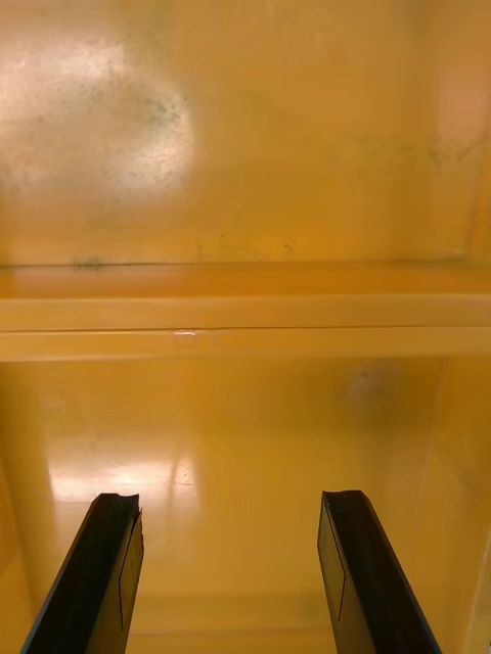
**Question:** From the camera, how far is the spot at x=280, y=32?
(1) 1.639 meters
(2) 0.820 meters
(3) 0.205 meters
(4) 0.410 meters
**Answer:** (3)

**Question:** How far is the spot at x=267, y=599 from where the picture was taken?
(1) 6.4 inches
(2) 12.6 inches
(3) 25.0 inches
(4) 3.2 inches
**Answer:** (2)

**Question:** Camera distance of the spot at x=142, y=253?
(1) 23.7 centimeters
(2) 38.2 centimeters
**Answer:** (1)

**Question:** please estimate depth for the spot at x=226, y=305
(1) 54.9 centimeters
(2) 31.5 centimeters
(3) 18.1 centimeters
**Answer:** (3)

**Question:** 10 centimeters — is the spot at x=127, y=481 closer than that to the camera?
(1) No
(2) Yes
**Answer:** (1)

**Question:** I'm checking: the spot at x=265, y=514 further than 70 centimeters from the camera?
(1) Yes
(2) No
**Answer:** (2)

